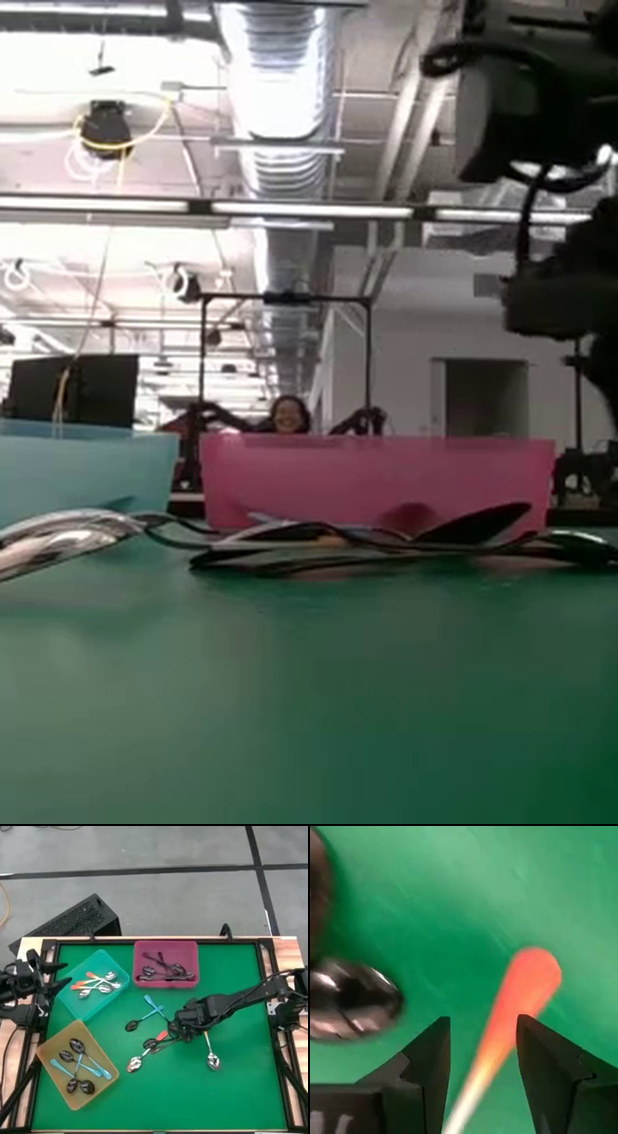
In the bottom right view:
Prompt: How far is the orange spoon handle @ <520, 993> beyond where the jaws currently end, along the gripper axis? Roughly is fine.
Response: ~0.03 metres

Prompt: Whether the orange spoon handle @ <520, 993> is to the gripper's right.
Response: yes

